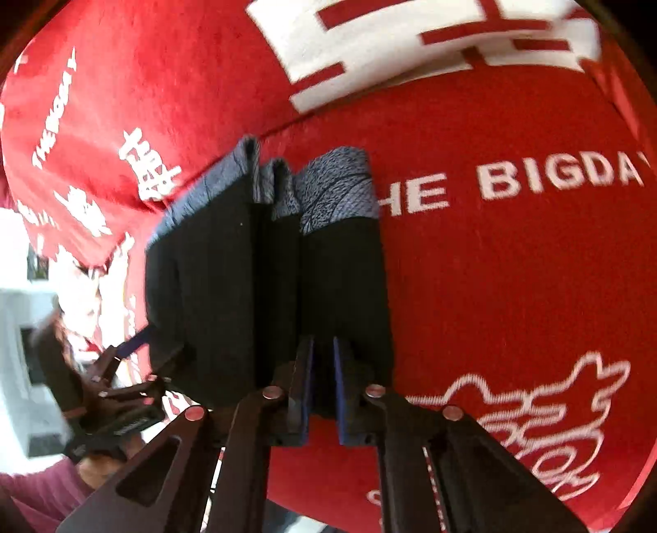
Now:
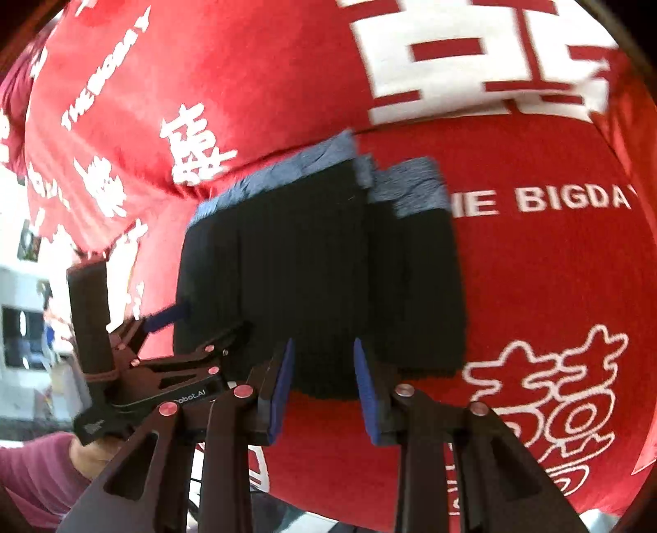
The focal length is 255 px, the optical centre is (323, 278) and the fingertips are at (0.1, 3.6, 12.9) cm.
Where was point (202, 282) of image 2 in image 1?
[160, 304]
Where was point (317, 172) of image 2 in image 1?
[217, 196]
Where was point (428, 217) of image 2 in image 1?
[334, 231]
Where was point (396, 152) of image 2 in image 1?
[332, 140]
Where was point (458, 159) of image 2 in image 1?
[403, 137]
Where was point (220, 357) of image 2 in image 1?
[162, 385]
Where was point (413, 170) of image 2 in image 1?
[329, 167]
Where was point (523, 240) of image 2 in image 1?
[486, 238]
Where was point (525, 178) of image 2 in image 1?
[492, 152]
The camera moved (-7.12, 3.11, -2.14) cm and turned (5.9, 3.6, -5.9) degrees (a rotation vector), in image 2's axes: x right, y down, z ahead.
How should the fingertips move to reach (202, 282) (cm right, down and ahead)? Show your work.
In image 1: (160, 304)
Lens distortion: too large to triangulate
Depth: about 23.2 cm
Right of the camera: about -11.9 cm
Down from the camera: about 0.3 cm
From the fingertips = (right, down, depth) - fingertips = (-11.9, 0.3, 23.2) - (0.1, 3.6, 12.9) = (-12.0, -3.3, 10.3) cm
Between the fingers? no
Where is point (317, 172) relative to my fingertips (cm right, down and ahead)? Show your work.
In image 1: (217, 196)
Lens distortion: too large to triangulate
Depth: about 17.9 cm
Right of the camera: about -0.5 cm
Down from the camera: about -7.9 cm
From the fingertips = (right, down, depth) - fingertips = (-0.5, -7.9, 17.9) - (0.1, 3.6, 12.9) = (-0.6, -11.5, 5.0) cm
Between the fingers? no
